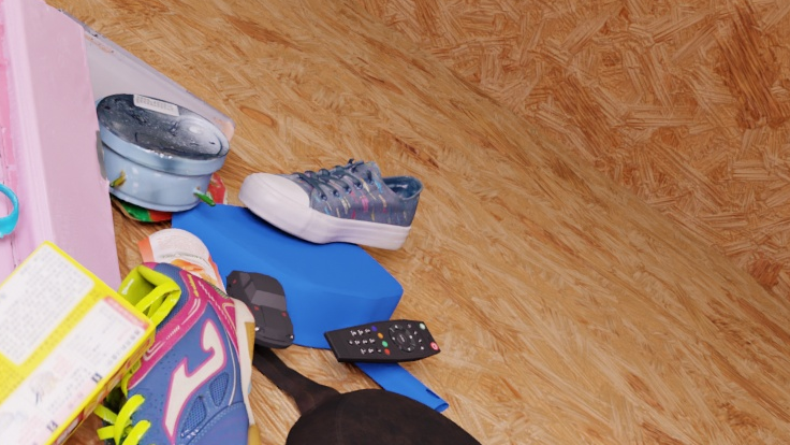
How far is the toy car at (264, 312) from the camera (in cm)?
75.9
